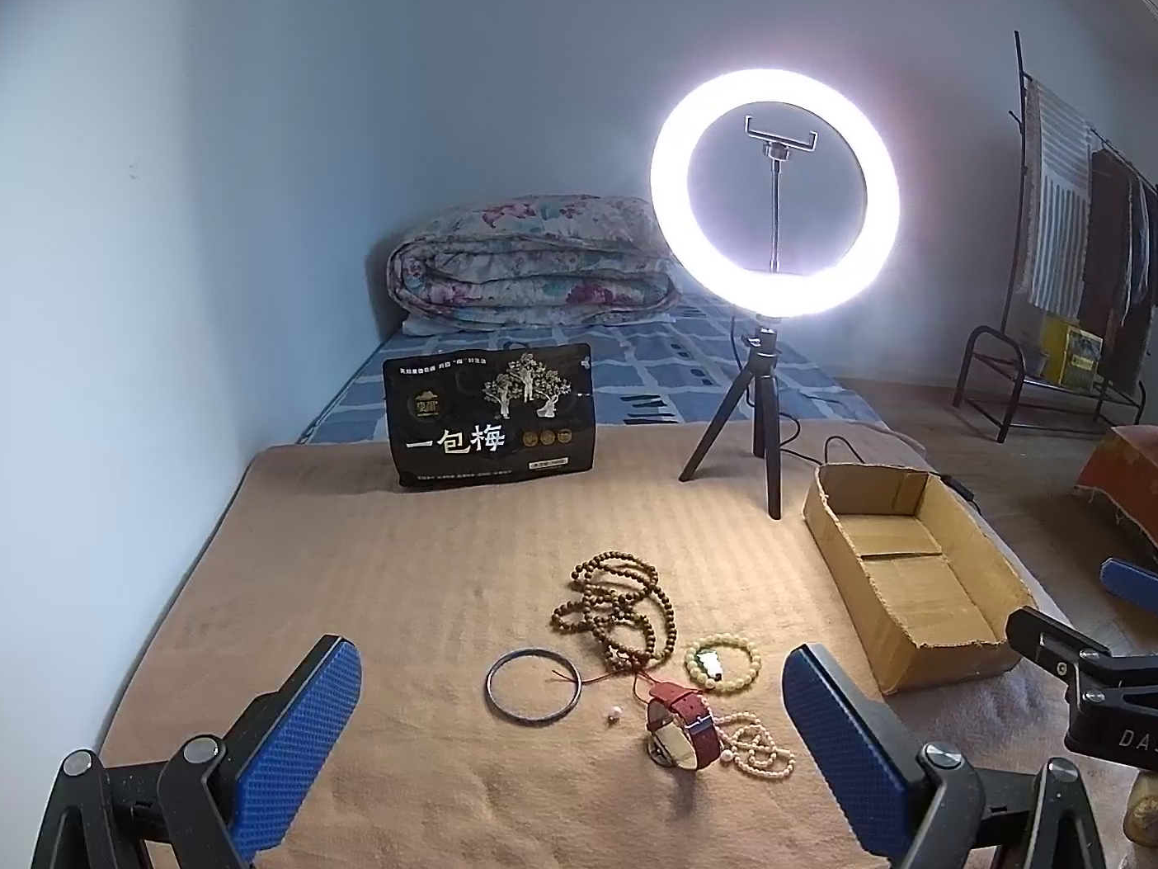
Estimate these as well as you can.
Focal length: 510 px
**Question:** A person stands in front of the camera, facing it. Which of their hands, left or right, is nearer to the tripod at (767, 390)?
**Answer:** left

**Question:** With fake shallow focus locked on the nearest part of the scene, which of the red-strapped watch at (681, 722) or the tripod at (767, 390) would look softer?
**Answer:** the tripod

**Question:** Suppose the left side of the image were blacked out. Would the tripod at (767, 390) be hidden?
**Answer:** no

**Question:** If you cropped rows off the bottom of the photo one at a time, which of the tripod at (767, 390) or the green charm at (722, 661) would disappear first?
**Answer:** the green charm

